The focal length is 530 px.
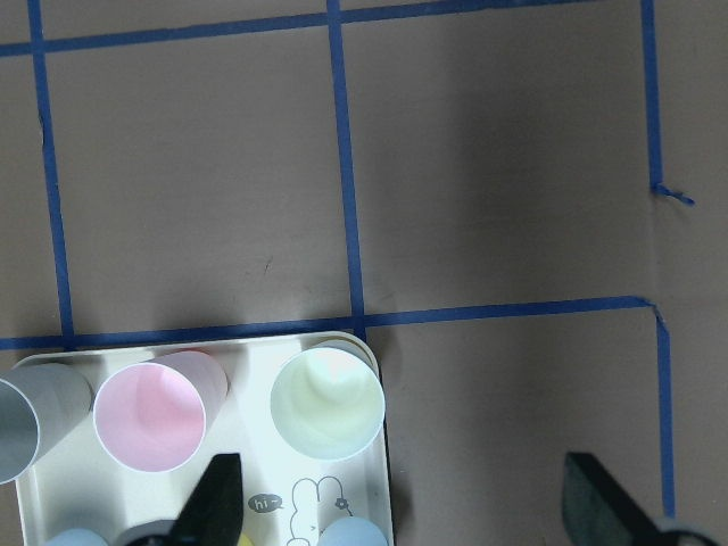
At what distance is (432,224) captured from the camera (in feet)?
1.372

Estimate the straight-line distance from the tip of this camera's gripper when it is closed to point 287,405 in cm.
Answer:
23.3

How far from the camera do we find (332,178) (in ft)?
1.370

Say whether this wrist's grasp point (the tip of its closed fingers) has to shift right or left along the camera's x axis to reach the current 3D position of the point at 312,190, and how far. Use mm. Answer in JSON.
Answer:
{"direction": "left", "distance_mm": 56}

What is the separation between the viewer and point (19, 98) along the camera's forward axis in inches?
16.54

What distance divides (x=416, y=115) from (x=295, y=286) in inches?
6.52

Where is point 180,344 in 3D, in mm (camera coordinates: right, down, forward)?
(-149, 55, 422)

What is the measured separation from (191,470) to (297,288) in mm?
175

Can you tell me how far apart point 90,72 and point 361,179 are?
9.08 inches

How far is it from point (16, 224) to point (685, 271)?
1.762ft

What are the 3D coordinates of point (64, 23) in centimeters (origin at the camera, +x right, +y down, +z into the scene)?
(-23.9, -19.9, 41.5)

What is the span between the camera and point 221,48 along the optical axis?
1.355 ft

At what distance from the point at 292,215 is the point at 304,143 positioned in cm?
5.7

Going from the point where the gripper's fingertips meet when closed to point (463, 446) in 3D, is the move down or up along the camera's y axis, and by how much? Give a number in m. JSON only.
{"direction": "down", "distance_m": 0.082}

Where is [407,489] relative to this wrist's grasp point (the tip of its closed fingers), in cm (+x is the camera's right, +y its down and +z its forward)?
(2.1, 11.9, 27.4)

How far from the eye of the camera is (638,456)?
16.76 inches

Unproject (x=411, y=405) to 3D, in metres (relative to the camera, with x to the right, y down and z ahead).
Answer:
(0.036, 0.106, 0.429)

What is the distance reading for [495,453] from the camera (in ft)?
1.408

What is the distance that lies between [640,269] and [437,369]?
7.04 inches

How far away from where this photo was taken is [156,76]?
1.364ft

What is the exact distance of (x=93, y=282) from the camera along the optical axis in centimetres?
42.9

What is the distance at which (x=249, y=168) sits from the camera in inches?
16.49
